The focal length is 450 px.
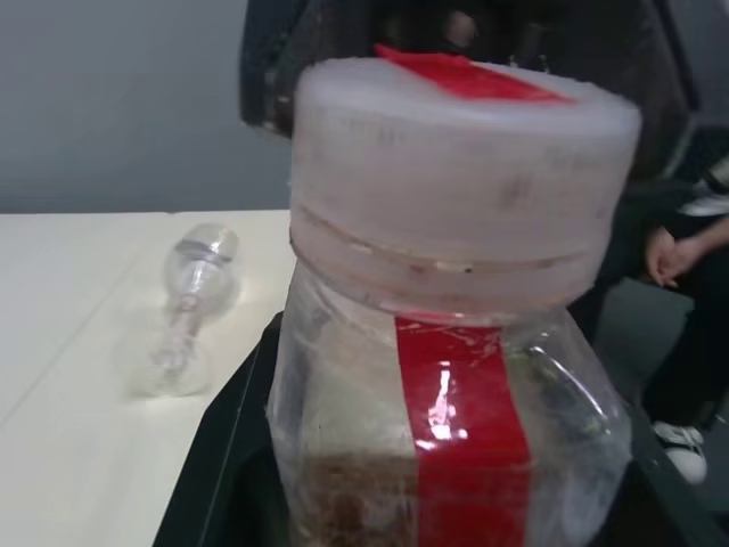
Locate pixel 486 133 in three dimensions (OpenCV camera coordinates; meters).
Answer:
(0.017, -0.019, 0.061)

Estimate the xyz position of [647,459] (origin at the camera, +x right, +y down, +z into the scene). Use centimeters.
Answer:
(4.0, 2.6, 6.2)

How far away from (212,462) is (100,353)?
0.365m

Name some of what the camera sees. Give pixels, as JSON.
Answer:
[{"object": "clear wine glass", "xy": [188, 299]}]

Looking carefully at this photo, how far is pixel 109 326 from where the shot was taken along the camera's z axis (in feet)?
1.288

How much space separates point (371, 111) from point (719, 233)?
1119mm

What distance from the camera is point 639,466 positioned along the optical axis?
6.2 cm

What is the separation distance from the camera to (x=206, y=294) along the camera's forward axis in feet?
1.364

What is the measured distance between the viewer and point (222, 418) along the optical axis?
0.064 metres

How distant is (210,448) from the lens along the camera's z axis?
0.200ft

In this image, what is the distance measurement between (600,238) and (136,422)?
0.332 metres

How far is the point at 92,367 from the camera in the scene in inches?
13.86

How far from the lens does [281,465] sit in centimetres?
6.1

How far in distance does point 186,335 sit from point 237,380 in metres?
0.336

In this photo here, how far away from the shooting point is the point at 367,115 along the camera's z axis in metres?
0.062
